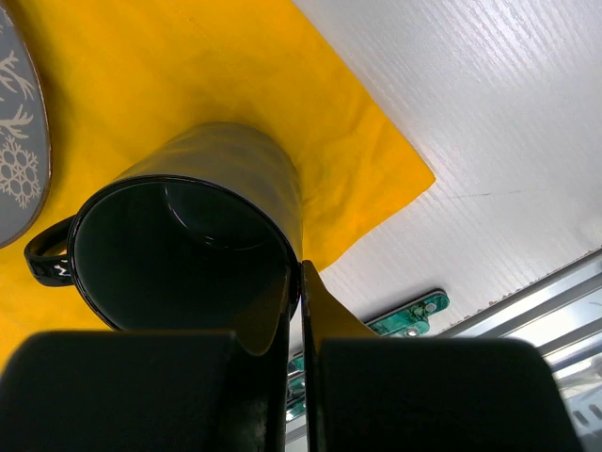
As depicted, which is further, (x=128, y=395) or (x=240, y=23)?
(x=240, y=23)

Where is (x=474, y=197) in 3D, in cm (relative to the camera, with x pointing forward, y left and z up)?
(20.3, -9.5, 1.6)

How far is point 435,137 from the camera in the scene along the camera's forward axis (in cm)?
19.2

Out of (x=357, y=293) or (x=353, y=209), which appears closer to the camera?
(x=353, y=209)

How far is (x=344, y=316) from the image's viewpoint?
9.0 centimetres

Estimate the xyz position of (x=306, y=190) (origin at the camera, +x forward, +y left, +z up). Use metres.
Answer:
(0.213, -0.002, 0.020)

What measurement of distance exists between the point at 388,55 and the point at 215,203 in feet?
0.392

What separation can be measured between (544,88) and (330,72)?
103 millimetres

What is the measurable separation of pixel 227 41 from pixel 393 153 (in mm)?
102

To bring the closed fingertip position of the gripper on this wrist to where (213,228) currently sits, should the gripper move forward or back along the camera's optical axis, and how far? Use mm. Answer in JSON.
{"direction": "forward", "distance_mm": 66}

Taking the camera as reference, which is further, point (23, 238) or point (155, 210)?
point (23, 238)

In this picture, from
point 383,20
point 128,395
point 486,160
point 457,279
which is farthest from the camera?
point 457,279

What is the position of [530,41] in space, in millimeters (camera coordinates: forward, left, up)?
(169, -105, 85)

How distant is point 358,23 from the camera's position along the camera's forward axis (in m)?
0.174

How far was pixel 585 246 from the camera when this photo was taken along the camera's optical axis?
20.7 cm

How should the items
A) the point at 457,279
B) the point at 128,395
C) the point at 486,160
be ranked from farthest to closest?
1. the point at 457,279
2. the point at 486,160
3. the point at 128,395

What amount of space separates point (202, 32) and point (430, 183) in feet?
0.465

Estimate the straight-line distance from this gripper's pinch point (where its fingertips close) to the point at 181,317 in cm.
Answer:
6.2

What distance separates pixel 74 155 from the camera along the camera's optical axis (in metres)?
0.221

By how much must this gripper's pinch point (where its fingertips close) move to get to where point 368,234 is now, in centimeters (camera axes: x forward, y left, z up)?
(7.2, -4.2, 1.2)

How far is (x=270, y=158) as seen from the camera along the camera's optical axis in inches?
6.78

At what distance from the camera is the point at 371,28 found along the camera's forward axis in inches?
6.87

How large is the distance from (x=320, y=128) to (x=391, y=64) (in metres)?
0.047

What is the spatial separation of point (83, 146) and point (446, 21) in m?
0.209

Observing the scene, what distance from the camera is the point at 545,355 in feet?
0.789

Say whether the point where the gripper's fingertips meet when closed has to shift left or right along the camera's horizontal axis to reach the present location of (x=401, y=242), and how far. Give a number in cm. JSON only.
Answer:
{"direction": "right", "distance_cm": 6.2}

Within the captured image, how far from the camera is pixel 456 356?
32 millimetres
